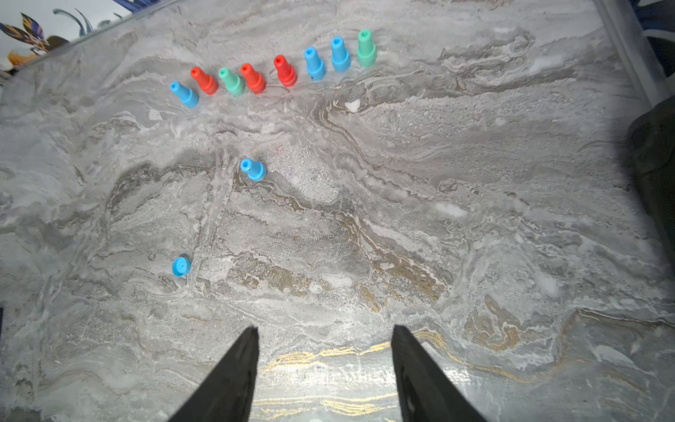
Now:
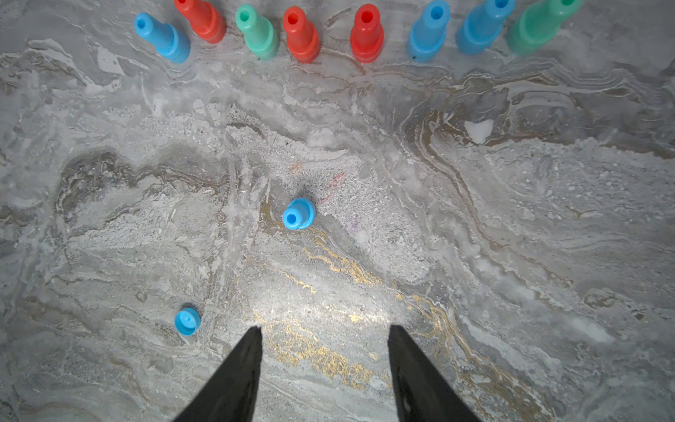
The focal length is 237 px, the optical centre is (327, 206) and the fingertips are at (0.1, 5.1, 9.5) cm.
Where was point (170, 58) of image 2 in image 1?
[187, 104]
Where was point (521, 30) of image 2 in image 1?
[358, 53]
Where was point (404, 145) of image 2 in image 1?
[314, 122]
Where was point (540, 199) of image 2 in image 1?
[395, 134]
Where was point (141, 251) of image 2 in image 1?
[156, 222]
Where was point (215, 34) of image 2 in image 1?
[211, 88]
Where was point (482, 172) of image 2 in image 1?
[359, 126]
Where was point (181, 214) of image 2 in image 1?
[185, 191]
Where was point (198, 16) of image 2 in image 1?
[202, 79]
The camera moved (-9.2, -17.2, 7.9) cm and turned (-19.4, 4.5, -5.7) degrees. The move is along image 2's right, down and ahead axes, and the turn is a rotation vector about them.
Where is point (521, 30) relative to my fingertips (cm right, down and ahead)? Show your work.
In image 1: (358, 53)
Lens distortion: small
Without the rotation = (358, 53) rotated by (19.4, -4.5, 5.7) degrees = (372, -91)
Parallax in x = 372 - 521 = -149 px
Pixels from centre = 372 - 327 = 45 px
Depth = (focal length * move right - pixels from centre * move ahead) / parallax = (237 * (-9.2) - 45 * 7.9) / (-149) = (-2180.4 - 355.5) / (-149) = -2535.9 / (-149) = 17.0 cm
Right of the camera ≈ 14.0 cm
Down from the camera ≈ -11.8 cm
From the fingertips = (right, down, depth) - fingertips = (14.0, -11.8, 17.0) - (0.1, 5.1, 9.5) = (13.9, -16.9, 7.5) cm
Would closing now pinch that exact spot? no
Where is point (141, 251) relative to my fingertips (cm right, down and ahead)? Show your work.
In image 1: (156, 222)
Lens distortion: small
Without the rotation = (156, 222) rotated by (19.4, -4.5, 5.7) degrees = (120, 118)
Parallax in y = 118 - 251 = -133 px
Pixels from centre = 118 - 206 = -88 px
Depth = (focal length * move down - pixels from centre * move ahead) / parallax = (237 * (-17.2) - (-88) * 7.9) / (-133) = (-4076.4 - (-695.2)) / (-133) = -3381.2 / (-133) = 25.4 cm
Right of the camera ≈ -19.9 cm
Down from the camera ≈ 4.5 cm
From the fingertips = (right, down, depth) - fingertips = (-19.9, 4.5, 25.4) - (0.1, 5.1, 9.5) = (-20.0, -0.6, 15.9) cm
Would closing now pinch that exact spot? no
